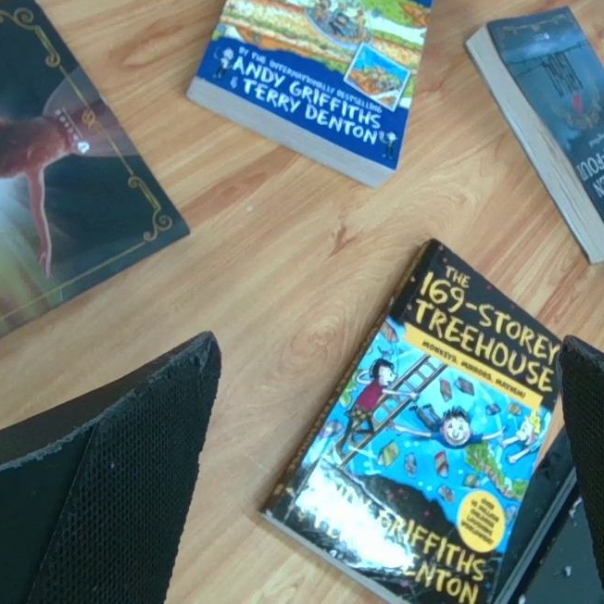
the navy book at (532, 46) side relative to gripper (left/right): Right
the blue cartoon-cover book at (400, 491) approach-axis distance ahead of gripper: 4 cm
the navy book at (532, 46) forward offset from the gripper tips along the tool axis: 39 cm
